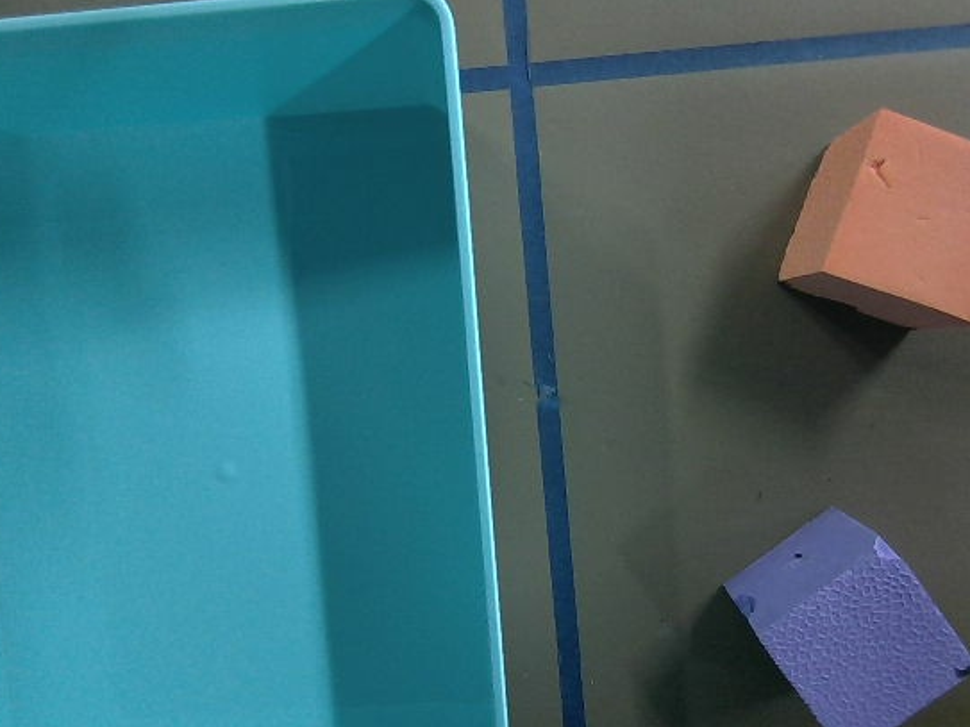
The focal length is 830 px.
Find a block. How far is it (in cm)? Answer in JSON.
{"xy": [911, 222], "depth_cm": 29.7}
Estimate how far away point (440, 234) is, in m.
0.35
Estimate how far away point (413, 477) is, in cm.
36.4
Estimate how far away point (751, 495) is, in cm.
36.3
